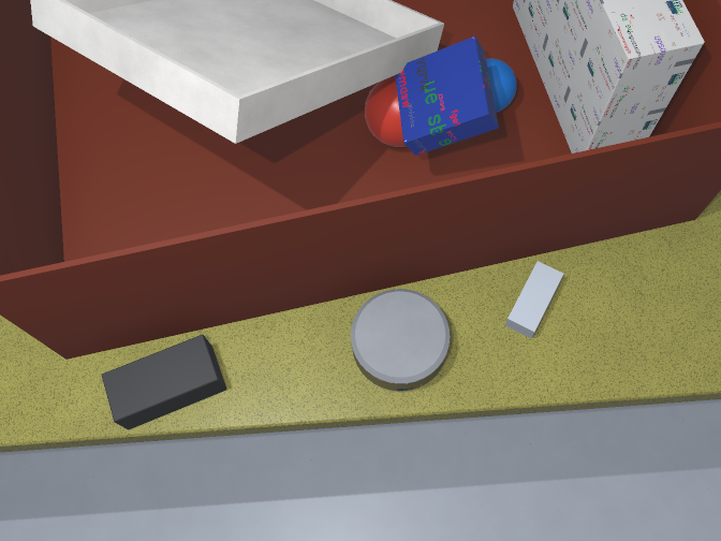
Query: What distance is there between the box at 445,97 and the can at 399,339?
Result: 21.0 cm
Query: Estimate the camera's range to the box at 445,97.
Result: 60.4 cm
Query: the depth at the can at 399,339?
Result: 60.3 cm
Query: Depth of the spot at 583,87 from the viewer?
Result: 64.5 cm
Query: Distance of the spot at 597,246 from camera < 30 cm?
Result: no
Query: Between the spot at 577,243 and the spot at 590,188, what's closest to the camera?
Result: the spot at 590,188
